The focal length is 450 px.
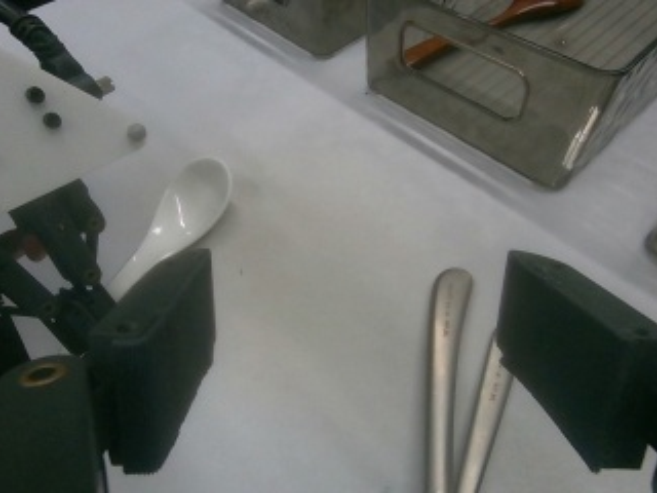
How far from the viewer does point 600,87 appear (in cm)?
19.7

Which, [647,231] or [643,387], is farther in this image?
[647,231]

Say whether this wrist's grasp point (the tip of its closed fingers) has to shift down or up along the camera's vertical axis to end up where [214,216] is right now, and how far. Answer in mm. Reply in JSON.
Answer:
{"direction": "up", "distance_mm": 23}

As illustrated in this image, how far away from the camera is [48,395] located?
0.059 meters

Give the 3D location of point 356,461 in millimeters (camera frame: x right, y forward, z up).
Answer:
(11, 183, -88)

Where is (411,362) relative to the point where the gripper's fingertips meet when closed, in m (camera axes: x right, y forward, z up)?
(0.032, 0.093, -0.046)

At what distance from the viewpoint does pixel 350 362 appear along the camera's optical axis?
0.207 meters

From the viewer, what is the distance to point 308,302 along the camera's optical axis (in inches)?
8.91

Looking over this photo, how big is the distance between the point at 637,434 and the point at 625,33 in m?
0.358

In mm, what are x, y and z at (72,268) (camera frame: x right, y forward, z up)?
(-106, 181, -9)

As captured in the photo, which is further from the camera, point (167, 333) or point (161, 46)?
point (161, 46)

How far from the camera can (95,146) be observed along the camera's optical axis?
0.129 metres

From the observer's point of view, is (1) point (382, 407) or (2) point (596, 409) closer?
(2) point (596, 409)

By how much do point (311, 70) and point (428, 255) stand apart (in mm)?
182

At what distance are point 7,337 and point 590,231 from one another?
0.382m

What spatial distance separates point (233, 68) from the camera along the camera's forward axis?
0.346 meters

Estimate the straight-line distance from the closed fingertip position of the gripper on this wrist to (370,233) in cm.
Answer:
13.7

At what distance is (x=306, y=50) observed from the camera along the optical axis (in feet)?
1.139

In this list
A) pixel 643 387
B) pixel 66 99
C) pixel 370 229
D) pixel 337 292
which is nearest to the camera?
pixel 643 387

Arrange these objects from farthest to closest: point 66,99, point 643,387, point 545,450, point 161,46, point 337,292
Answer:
point 161,46 → point 337,292 → point 545,450 → point 66,99 → point 643,387

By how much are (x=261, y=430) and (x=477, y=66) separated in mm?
278

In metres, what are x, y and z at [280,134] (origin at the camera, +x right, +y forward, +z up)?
(-0.033, 0.299, 0.075)

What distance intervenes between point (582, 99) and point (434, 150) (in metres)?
0.090

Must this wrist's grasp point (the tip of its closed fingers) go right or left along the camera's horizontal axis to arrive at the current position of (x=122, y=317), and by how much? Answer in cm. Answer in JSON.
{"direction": "left", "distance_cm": 3.9}

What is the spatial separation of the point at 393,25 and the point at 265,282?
0.167 metres

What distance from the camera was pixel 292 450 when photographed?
0.187 meters

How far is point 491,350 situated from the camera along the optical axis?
0.204m
